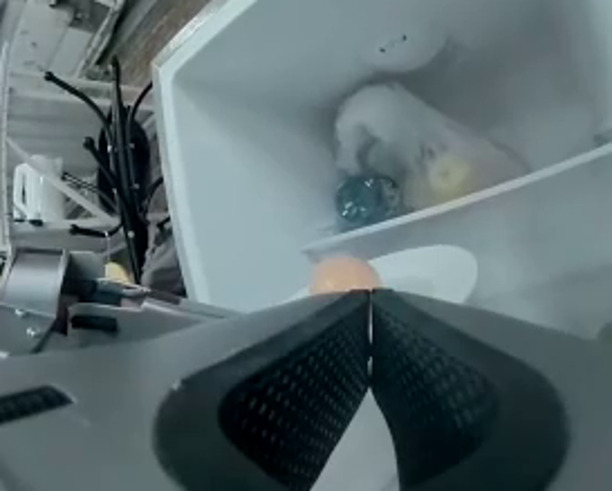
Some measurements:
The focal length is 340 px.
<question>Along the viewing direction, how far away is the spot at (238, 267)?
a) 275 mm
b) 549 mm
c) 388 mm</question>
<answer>c) 388 mm</answer>
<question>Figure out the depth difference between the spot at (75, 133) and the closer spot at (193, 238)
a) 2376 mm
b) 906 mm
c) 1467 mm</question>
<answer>b) 906 mm</answer>
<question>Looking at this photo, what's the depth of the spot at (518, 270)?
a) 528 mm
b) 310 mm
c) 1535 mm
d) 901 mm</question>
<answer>a) 528 mm</answer>
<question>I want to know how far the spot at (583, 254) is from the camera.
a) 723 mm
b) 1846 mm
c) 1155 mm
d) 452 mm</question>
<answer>d) 452 mm</answer>
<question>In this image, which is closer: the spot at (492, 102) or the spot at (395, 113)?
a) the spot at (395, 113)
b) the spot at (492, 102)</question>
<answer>a) the spot at (395, 113)</answer>
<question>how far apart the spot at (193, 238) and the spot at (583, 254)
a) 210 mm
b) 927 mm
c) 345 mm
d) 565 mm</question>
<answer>d) 565 mm</answer>
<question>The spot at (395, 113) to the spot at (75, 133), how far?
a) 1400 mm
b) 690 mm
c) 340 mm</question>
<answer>a) 1400 mm</answer>
